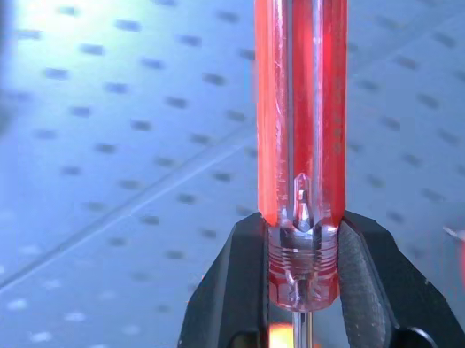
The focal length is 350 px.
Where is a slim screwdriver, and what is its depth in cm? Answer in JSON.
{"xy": [301, 10], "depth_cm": 8.4}
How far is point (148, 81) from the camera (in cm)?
23.0
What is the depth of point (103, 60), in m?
0.228
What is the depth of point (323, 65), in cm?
8.6
